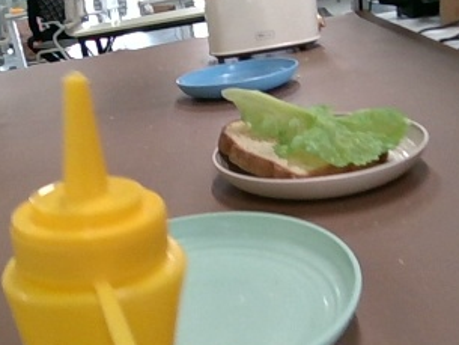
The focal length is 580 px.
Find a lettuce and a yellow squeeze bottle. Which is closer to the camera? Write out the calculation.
Lettuce: pixel (313, 134), depth ≈ 51.1 cm
Yellow squeeze bottle: pixel (95, 270), depth ≈ 13.0 cm
Depths: 13.0 < 51.1
Closer to the camera: yellow squeeze bottle
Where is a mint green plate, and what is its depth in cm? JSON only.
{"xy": [273, 282], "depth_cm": 36.3}
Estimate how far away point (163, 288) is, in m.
0.136
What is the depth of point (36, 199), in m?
0.143
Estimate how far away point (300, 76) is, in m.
0.959
